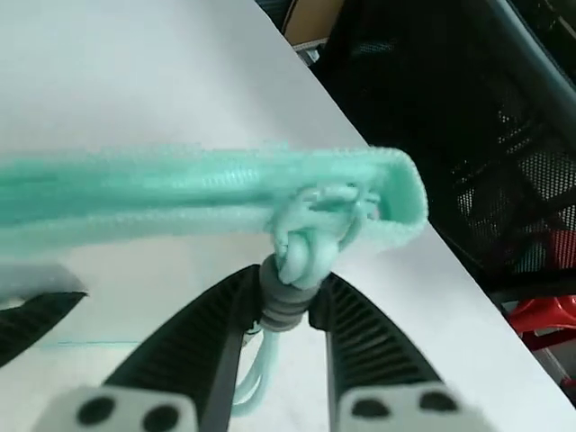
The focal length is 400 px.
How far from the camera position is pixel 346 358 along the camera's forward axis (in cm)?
9.2

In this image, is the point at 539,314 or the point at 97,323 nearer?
the point at 97,323

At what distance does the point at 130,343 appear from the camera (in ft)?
0.858

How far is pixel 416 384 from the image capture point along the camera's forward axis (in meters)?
0.082

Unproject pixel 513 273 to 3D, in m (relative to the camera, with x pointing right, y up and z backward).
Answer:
(0.262, -0.069, -0.495)

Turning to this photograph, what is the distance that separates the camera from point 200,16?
0.423 meters

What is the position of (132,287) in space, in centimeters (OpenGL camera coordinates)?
(-11.2, -4.8, -27.7)

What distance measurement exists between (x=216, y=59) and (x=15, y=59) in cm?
17.1

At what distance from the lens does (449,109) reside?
43.7 centimetres

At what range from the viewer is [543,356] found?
1616 millimetres

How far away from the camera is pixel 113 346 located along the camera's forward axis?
0.840 ft

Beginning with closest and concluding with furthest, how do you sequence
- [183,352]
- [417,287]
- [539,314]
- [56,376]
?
[183,352], [56,376], [417,287], [539,314]

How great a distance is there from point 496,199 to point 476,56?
16.1cm

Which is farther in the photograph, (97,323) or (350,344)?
(97,323)

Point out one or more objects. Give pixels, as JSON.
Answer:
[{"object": "pouch", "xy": [181, 193]}]

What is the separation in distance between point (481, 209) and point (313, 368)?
0.282 meters

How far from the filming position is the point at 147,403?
75mm

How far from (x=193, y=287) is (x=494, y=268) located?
0.385 m
